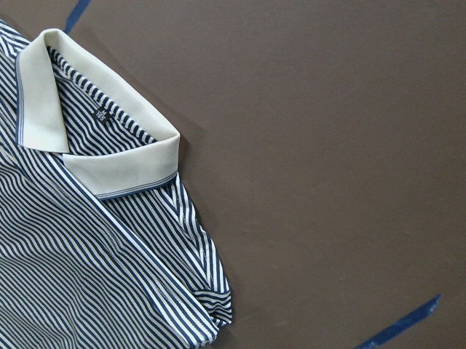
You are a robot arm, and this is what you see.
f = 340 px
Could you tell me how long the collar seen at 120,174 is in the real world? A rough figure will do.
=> About 19 cm, I think.
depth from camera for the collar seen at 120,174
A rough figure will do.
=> Roughly 33 cm from the viewpoint.
